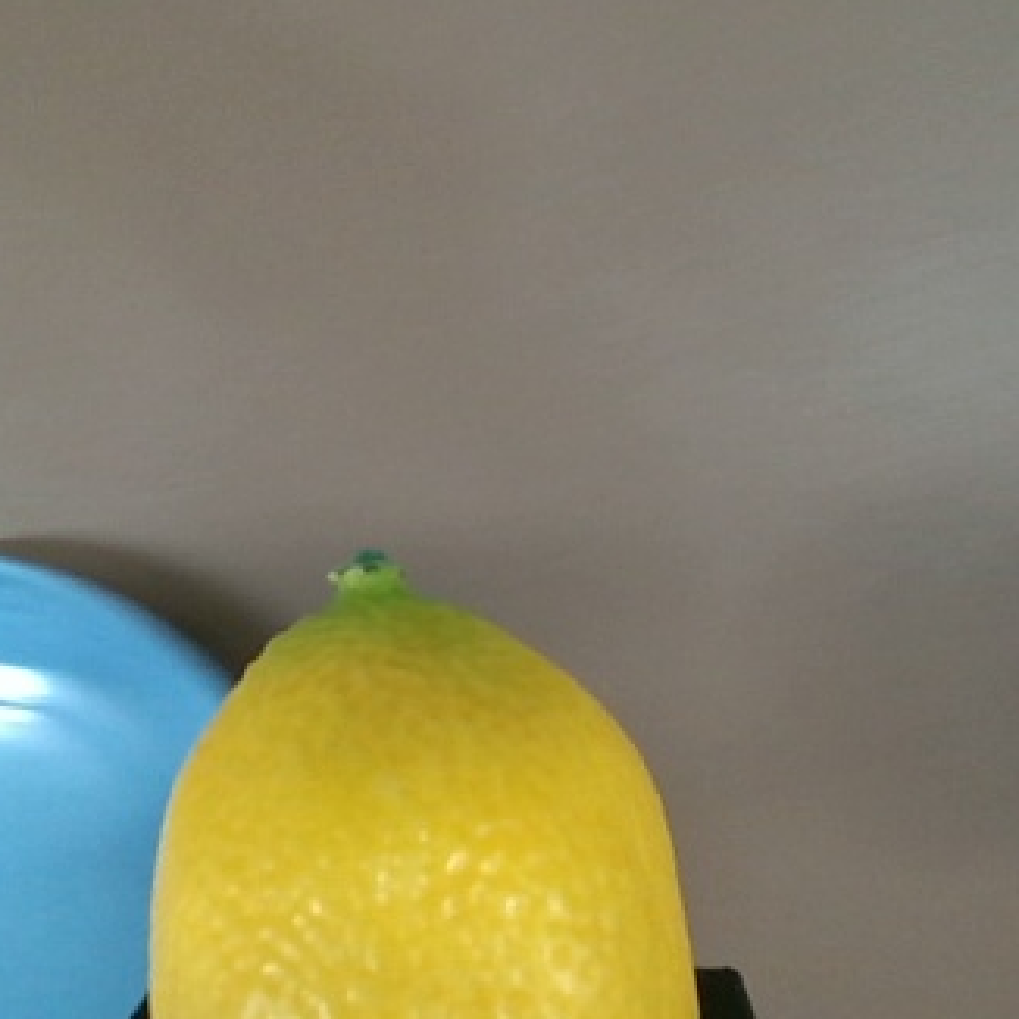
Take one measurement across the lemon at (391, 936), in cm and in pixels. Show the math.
True span ~ 5.5 cm
Opposite edges: (154, 936), (686, 936)
Span in pixels = 686 - 154 = 532 px
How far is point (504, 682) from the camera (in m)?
0.130
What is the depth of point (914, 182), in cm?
28.6
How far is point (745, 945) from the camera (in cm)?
30.6
